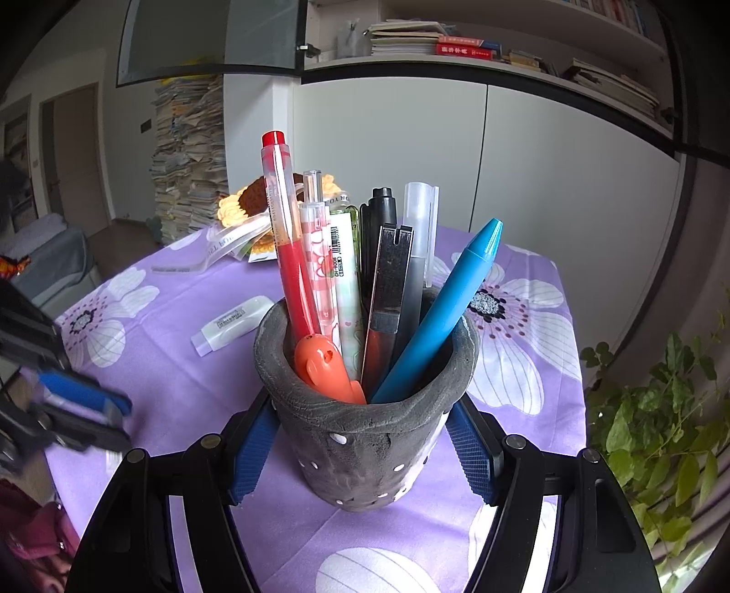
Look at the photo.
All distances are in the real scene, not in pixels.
[request] I want to know how far the spot at [386, 453] is from the spot at [500, 378]. Use a full sentence.
[reply] The spot at [386, 453] and the spot at [500, 378] sit about 15.6 cm from each other.
[request] distance from camera to the spot at [550, 190]? Use a full sentence.
[reply] Along the camera's viewing axis, the spot at [550, 190] is 47.7 cm out.
[request] From the viewpoint of this shot, is the spot at [502, 391] under 8 cm away?
[reply] No.
[request] What distance separates the spot at [475, 395] from the camera? Use a full sentence.
[reply] The z-distance from the camera to the spot at [475, 395] is 18.1 cm.
[request] For the spot at [552, 355] and the spot at [386, 453], which is farther from the camera? Use a full sentence.
[reply] Comparing the spot at [552, 355] with the spot at [386, 453], the object at greater depth is the spot at [552, 355].
